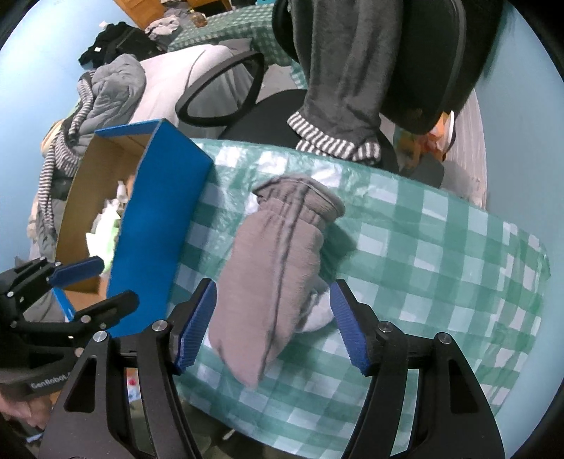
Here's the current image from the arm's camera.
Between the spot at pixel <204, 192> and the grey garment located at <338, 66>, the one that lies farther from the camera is the grey garment located at <338, 66>.
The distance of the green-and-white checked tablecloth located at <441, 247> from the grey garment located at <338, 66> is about 41.3 cm.
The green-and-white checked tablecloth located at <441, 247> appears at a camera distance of 19.1 cm.
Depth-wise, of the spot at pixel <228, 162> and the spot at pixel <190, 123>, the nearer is the spot at pixel <228, 162>.
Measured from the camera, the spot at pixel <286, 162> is 26.1 cm away.
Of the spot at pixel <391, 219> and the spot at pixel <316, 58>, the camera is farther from the spot at pixel <316, 58>.
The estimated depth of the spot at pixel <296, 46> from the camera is 38.7 cm.
